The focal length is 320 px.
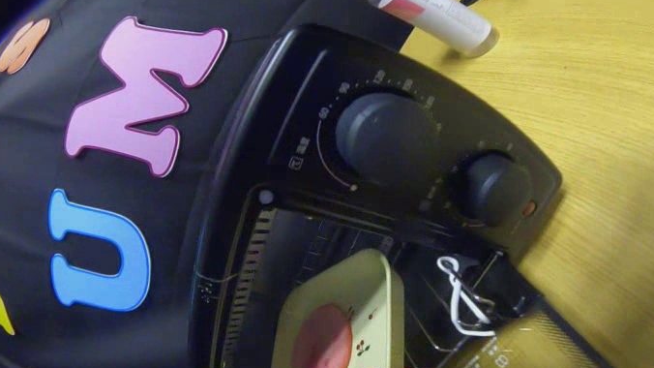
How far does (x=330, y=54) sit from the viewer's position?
0.329 feet

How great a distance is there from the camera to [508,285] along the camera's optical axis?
0.466 feet

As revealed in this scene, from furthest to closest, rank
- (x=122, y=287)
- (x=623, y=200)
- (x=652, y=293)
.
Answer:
(x=122, y=287) → (x=623, y=200) → (x=652, y=293)

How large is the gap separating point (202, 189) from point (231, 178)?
602mm

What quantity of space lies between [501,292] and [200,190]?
0.637 metres

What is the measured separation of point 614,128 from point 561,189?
0.228 feet

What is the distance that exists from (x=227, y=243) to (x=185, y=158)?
0.597 metres

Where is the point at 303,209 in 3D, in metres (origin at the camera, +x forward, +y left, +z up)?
(0.117, 0.009, -0.011)

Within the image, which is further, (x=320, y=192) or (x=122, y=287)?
(x=122, y=287)

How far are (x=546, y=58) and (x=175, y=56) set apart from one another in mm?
661

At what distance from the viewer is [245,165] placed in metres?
0.106

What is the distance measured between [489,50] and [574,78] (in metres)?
0.135

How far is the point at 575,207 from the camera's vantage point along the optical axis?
16.5cm

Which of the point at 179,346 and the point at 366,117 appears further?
the point at 179,346

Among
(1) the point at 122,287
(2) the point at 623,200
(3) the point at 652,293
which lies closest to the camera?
(3) the point at 652,293

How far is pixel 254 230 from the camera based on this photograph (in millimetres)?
116

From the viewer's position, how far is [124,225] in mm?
623

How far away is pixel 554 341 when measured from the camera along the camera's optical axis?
5.32 inches

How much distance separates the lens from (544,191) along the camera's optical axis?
15.0 cm

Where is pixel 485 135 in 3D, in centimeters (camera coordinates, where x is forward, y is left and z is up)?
(12.6, -6.7, 2.8)

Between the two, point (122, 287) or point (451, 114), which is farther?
point (122, 287)

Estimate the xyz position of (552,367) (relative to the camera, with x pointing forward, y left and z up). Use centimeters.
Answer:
(12.6, -13.8, -12.6)

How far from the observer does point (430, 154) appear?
0.377ft
